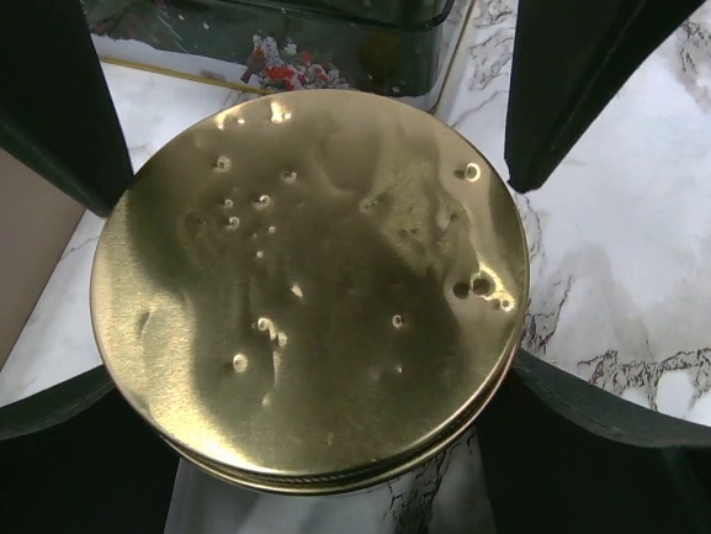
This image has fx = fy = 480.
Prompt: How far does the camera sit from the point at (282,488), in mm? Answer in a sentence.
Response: In camera coordinates, the point at (282,488) has a depth of 80 mm.

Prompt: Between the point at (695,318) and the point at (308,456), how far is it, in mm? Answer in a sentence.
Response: As the crow flies, the point at (308,456) to the point at (695,318) is 141 mm.

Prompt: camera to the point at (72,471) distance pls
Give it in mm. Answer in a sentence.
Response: The scene depth at the point at (72,471) is 78 mm.

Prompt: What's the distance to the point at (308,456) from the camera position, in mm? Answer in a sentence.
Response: The point at (308,456) appears at a camera distance of 75 mm.

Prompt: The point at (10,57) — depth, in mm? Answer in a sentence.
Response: The picture puts the point at (10,57) at a depth of 73 mm.

